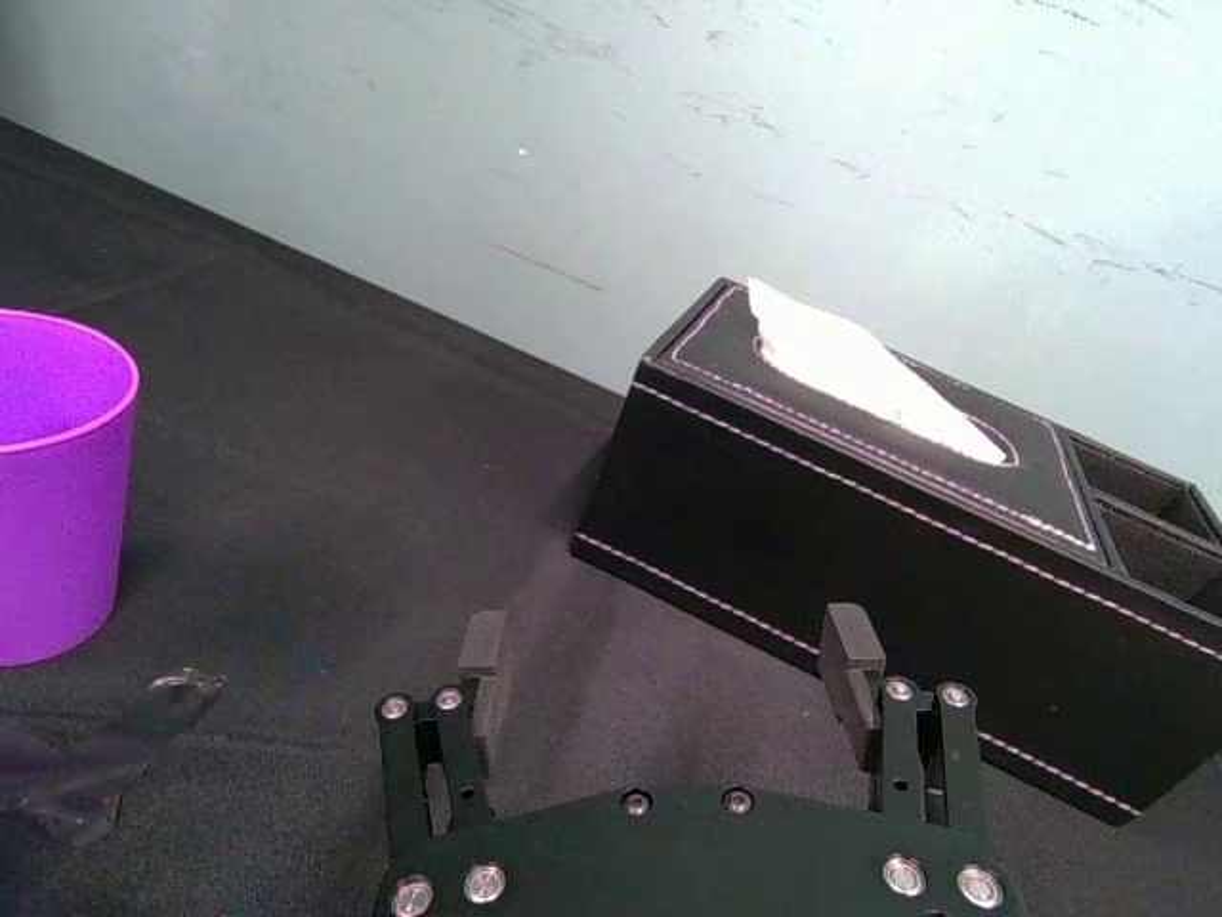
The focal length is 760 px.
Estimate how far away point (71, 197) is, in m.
0.429
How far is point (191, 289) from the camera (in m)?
0.391
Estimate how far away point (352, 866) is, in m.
0.191
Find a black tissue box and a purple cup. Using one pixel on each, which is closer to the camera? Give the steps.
Black tissue box: pixel (1051, 581), depth ≈ 24.7 cm
Purple cup: pixel (69, 383), depth ≈ 21.0 cm
Depths: 21.0 < 24.7
Closer: purple cup
